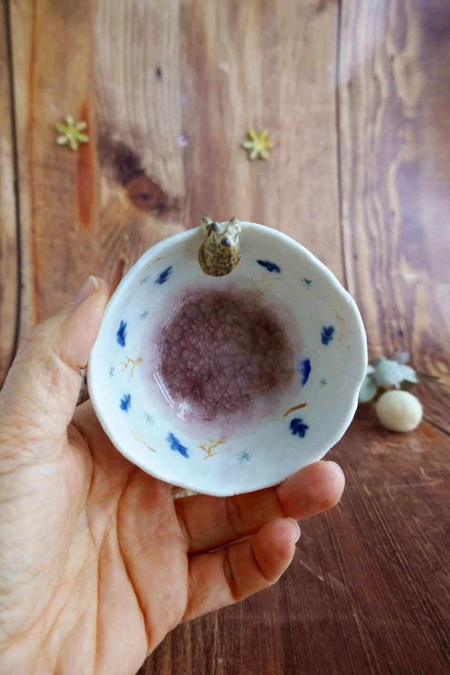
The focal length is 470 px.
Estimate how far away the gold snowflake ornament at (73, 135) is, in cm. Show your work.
Opposite edges: (71, 115), (71, 150)
Real size ≈ 4.0 cm
Size in the image = 150 - 115 = 35 px
Distance = focal length · real size / size in the image = 470 · 4.0 / 35 = 53.7 cm
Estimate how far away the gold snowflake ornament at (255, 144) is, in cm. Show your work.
Opposite edges: (241, 145), (273, 145)
Real size ≈ 3.7 cm
Size in the image = 273 - 241 = 32 px
Distance = focal length · real size / size in the image = 470 · 3.7 / 32 = 54.3 cm
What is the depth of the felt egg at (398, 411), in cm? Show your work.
Opposite edges: (375, 410), (423, 410)
Real size ≈ 4.4 cm
Size in the image = 423 - 375 = 48 px
Distance = focal length · real size / size in the image = 470 · 4.4 / 48 = 43.1 cm
